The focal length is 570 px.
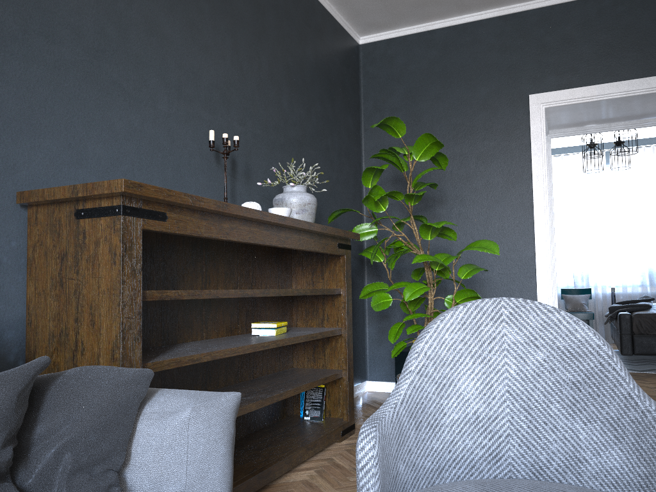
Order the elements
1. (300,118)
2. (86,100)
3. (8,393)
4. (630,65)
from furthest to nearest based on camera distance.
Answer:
(630,65)
(300,118)
(86,100)
(8,393)

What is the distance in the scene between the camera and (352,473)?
2594 mm

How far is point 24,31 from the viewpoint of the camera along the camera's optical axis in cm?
190

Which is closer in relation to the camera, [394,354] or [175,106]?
[175,106]

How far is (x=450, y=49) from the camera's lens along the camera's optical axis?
458 centimetres

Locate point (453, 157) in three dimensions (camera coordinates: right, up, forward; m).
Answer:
(1.00, 0.77, 4.52)

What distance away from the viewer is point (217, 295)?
2177mm

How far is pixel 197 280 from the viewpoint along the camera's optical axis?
2.63 metres

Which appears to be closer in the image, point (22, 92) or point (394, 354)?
point (22, 92)

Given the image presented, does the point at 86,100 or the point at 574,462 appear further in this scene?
the point at 86,100

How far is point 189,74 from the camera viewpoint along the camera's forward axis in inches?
107

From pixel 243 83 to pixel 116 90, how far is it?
0.99 m

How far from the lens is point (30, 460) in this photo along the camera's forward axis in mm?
1083

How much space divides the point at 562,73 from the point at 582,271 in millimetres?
4766

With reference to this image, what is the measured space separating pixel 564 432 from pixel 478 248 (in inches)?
75.7

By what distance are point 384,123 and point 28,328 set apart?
2.41 m

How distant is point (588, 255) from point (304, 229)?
670 centimetres

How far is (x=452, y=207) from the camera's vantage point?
177 inches

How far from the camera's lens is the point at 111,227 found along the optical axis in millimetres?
1709

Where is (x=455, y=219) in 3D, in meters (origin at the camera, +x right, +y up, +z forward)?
(1.01, 0.28, 4.49)

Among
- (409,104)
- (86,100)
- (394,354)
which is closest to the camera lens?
(86,100)

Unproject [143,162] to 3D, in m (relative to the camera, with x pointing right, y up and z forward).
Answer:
(-0.78, 0.39, 2.40)

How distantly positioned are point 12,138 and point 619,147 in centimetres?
692
